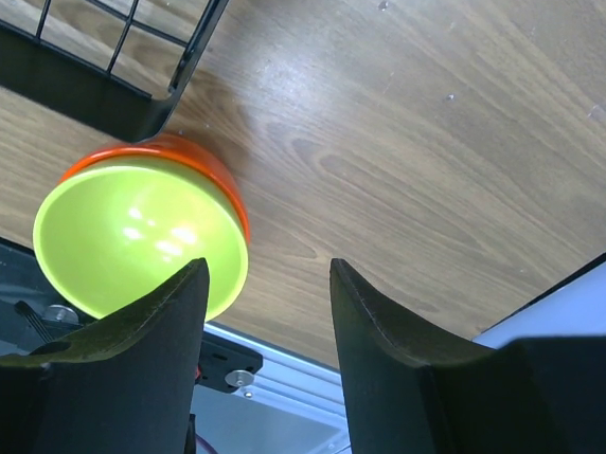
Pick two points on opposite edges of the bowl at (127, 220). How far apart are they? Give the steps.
True size ≈ 10.7 cm
Edge pixels: (33, 235), (245, 239)
Size in pixels = √((245 - 33)² + (239 - 235)²) = 212 px
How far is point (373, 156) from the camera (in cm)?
27.8
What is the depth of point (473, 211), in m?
0.308
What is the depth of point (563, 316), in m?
0.404
